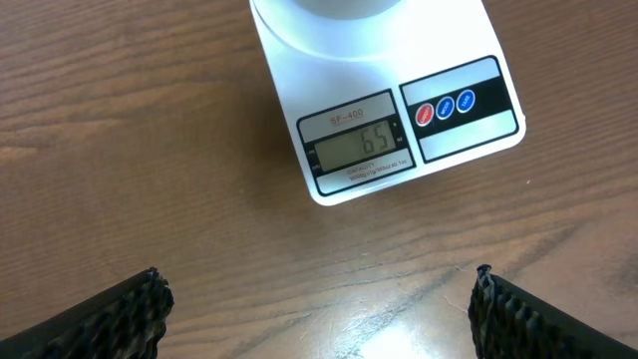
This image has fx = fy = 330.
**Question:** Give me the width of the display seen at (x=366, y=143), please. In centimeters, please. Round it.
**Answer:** about 2 cm

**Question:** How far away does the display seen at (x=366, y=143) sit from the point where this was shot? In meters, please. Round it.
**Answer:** about 0.22 m

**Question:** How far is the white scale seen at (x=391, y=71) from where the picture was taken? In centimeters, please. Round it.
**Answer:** about 22 cm

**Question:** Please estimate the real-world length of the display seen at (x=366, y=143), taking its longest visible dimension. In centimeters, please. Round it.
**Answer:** about 5 cm

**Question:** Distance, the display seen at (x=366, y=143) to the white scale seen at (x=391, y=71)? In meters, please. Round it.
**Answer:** about 0.05 m

